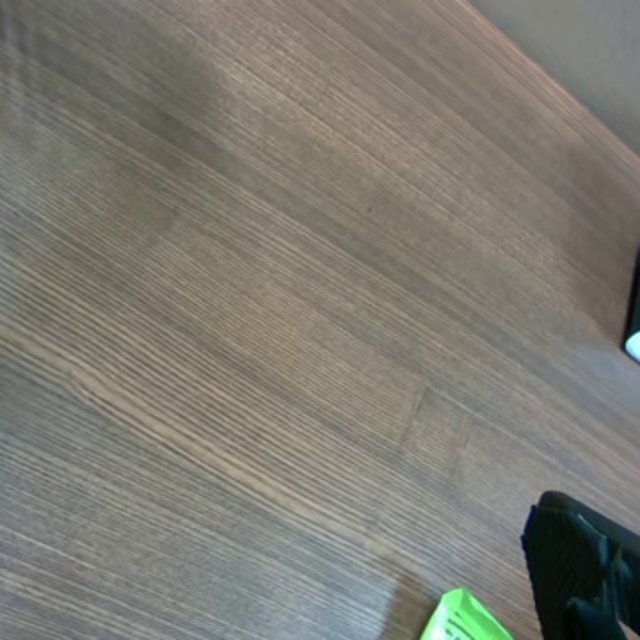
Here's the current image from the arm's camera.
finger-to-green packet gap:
23 centimetres
